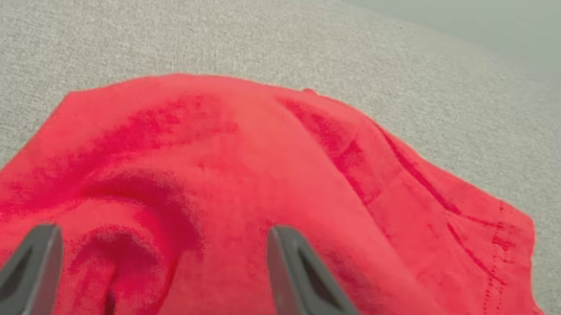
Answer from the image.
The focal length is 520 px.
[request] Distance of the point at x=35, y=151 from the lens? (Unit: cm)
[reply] 15.0 centimetres
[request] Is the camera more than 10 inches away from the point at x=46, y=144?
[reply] No
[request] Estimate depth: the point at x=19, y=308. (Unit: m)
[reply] 0.072 metres
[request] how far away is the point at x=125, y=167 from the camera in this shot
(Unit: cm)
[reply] 14.7 centimetres
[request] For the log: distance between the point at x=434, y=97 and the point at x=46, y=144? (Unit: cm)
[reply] 28.3 centimetres
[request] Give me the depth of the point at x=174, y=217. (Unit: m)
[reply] 0.144 metres
